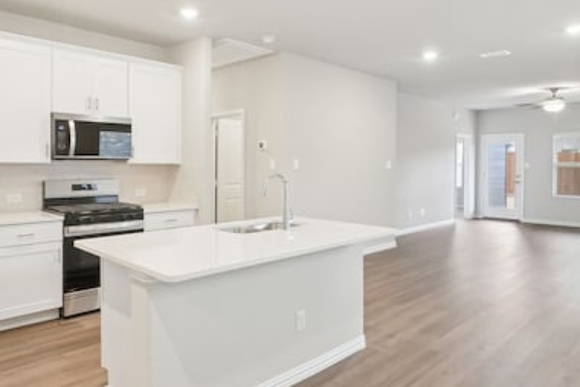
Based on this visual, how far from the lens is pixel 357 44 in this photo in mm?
4994

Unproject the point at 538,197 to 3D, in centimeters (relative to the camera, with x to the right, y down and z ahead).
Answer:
(528, 4, 1031)

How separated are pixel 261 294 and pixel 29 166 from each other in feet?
8.75

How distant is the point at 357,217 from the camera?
21.5ft

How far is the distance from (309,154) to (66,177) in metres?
2.83

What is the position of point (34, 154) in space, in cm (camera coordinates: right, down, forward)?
(-217, -33, 358)

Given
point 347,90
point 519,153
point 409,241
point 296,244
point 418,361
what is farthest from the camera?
point 519,153

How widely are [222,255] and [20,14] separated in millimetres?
3148

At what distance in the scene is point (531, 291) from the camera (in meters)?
5.01

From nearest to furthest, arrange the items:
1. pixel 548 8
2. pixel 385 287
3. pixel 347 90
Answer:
1. pixel 548 8
2. pixel 385 287
3. pixel 347 90

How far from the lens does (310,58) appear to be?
5.57 meters

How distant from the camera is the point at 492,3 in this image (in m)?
3.74

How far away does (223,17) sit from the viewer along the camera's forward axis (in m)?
3.93

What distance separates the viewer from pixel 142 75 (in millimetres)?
4305

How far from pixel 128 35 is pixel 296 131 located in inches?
86.4

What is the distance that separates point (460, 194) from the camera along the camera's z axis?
37.6 ft

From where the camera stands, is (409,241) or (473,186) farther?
(473,186)

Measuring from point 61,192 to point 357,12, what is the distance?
3.16 m

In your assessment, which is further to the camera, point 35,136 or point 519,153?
point 519,153

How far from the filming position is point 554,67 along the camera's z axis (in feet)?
20.4

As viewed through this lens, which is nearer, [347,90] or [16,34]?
[16,34]

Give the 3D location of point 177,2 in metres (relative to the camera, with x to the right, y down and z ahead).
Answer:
(-0.92, -1.57, 3.50)

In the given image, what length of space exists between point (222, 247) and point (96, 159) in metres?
2.12
